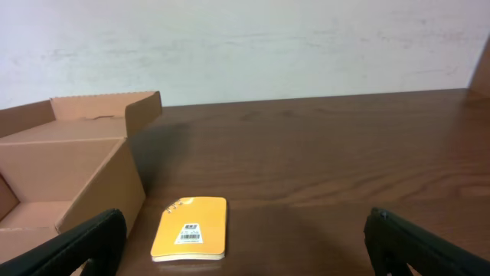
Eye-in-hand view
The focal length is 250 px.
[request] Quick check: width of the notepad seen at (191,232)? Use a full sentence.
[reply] The breadth of the notepad seen at (191,232) is about 7.9 centimeters.
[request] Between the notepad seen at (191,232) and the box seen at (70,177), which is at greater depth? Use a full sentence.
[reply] Of the notepad seen at (191,232) and the box seen at (70,177), the more distant from the viewpoint is the box.
